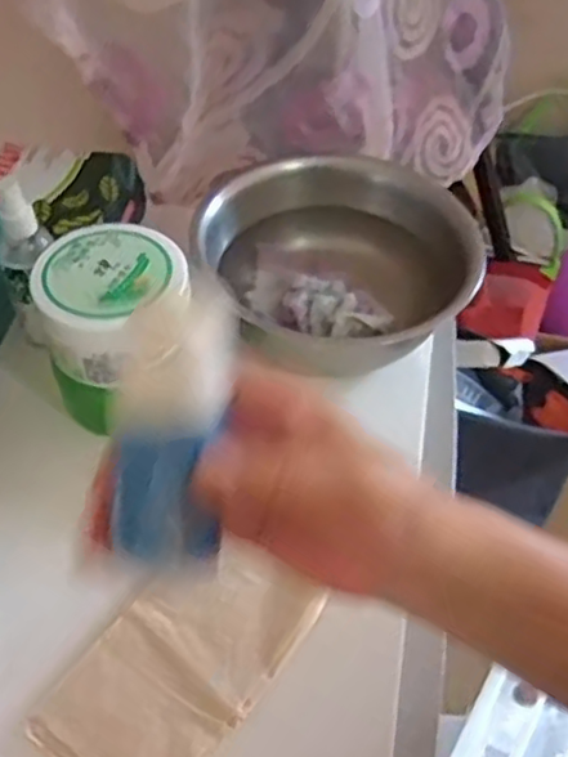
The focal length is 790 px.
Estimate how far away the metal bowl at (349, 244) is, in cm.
59.4
